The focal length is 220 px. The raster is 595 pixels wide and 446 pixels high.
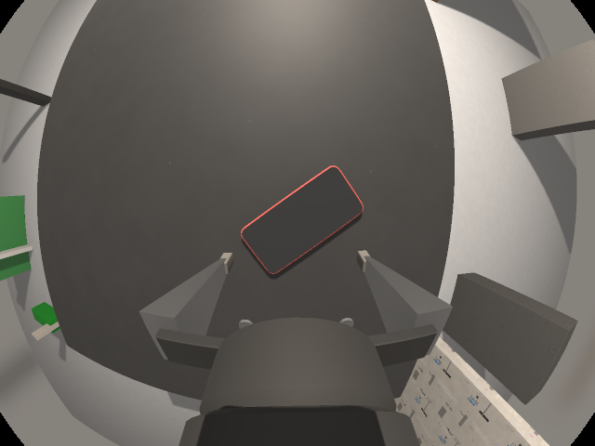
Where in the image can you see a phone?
(302, 220)

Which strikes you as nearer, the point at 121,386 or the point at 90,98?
the point at 90,98

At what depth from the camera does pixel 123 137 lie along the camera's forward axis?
264mm

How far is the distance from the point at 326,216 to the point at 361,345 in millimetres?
237

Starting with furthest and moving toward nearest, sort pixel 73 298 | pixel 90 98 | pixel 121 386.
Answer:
pixel 121 386
pixel 73 298
pixel 90 98

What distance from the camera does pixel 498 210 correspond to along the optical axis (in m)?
1.246

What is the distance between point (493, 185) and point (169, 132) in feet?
6.477

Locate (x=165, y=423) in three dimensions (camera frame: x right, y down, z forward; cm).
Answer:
(-145.2, 219.6, 135.8)

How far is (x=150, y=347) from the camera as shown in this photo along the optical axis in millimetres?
309

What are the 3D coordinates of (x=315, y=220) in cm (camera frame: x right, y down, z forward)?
(2.4, -0.3, 28.7)

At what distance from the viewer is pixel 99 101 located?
0.249m

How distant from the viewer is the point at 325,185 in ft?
0.928

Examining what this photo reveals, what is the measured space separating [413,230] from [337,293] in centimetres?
15.1

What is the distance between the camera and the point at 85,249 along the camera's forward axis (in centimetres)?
28.0

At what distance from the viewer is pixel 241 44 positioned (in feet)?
0.845

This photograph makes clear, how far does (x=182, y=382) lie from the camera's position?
0.321 meters

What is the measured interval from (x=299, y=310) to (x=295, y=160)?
0.711 ft
